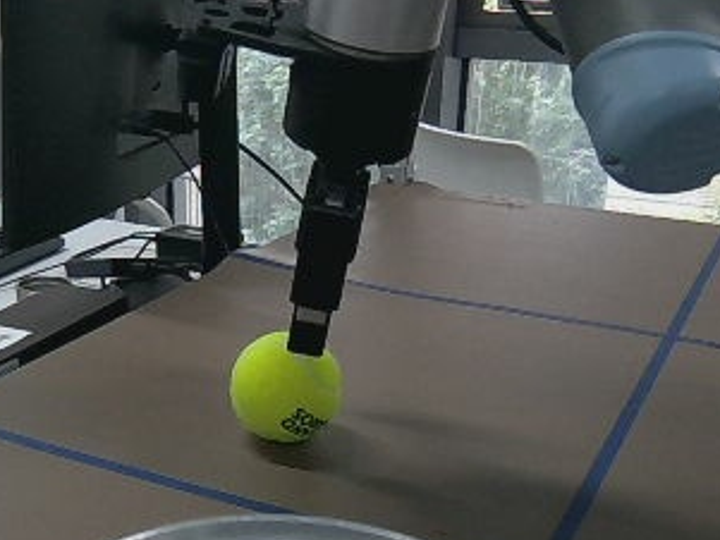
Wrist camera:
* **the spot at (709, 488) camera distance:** 65.2 centimeters
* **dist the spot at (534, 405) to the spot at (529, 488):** 12.1 centimeters
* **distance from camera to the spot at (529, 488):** 64.1 centimeters
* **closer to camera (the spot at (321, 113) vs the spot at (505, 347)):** The spot at (321, 113)
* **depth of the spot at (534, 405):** 75.4 centimeters
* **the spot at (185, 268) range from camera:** 119.5 centimeters
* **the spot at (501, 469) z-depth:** 66.2 centimeters
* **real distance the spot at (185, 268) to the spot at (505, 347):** 45.6 centimeters
